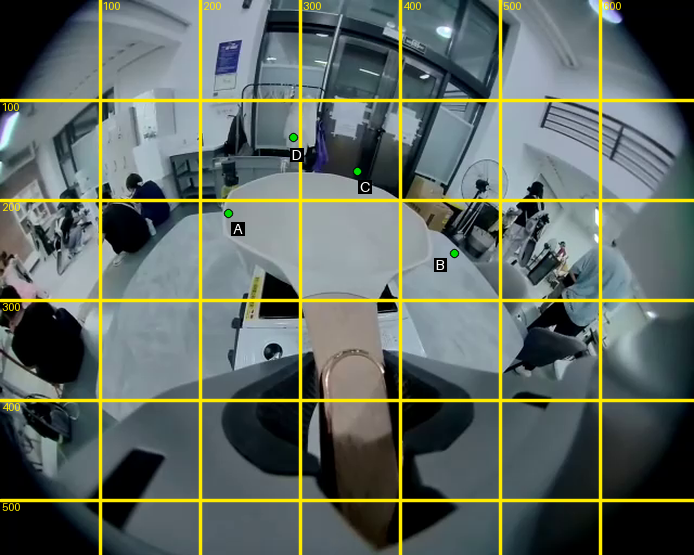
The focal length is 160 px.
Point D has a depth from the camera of 172.4 cm.
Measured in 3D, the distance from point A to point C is 286.3 cm.
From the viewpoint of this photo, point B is 64.5 cm away.
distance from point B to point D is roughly 233.1 cm
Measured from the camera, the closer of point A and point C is point A.
